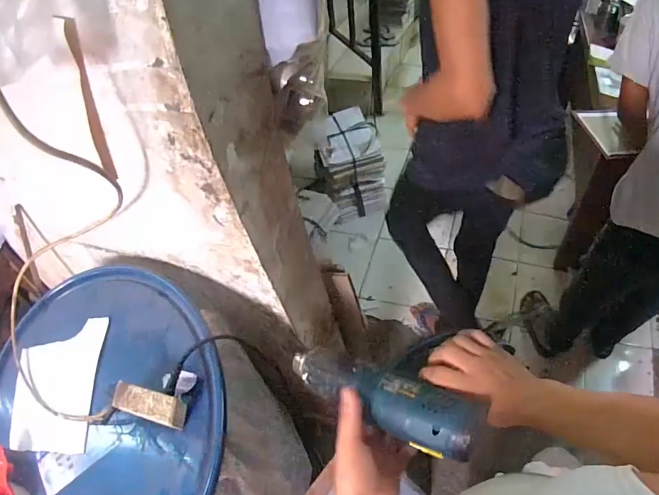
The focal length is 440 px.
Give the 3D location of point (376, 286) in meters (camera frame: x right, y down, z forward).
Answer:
(0.177, 0.146, 1.641)

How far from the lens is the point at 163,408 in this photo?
547mm

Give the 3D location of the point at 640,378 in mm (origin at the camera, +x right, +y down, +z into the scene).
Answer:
(1045, 435, 1178)

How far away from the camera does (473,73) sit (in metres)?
0.525

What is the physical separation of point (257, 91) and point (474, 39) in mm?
286

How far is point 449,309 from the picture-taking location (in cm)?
117.6

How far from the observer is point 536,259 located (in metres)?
1.543

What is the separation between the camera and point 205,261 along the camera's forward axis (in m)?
0.744

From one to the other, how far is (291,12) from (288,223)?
1.117ft

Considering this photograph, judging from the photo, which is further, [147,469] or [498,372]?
[147,469]

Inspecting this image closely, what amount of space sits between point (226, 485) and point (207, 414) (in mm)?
104

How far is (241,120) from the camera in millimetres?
542

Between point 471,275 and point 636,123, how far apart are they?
59.3cm

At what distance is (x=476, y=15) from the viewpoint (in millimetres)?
485

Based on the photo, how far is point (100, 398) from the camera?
2.034ft

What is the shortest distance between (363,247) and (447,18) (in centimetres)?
127.2

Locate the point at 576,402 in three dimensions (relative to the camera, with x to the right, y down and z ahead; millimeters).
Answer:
(259, 164, 395)

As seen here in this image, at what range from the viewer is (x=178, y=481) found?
53.9 cm

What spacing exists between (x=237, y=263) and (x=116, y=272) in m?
0.271
